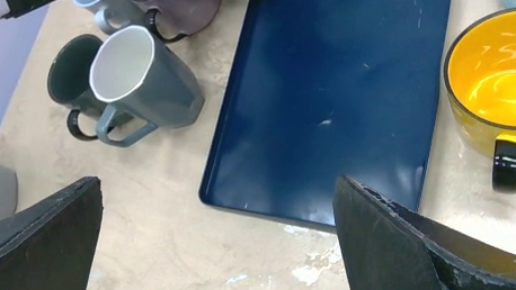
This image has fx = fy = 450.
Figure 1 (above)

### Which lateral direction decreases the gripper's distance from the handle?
right

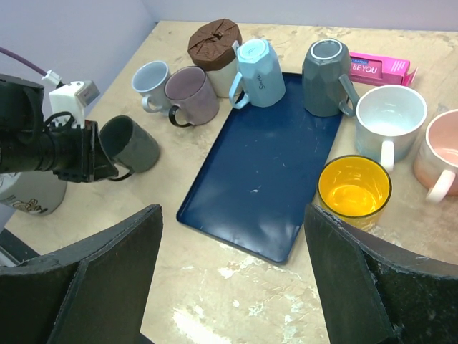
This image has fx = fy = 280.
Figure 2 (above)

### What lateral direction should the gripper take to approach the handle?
right

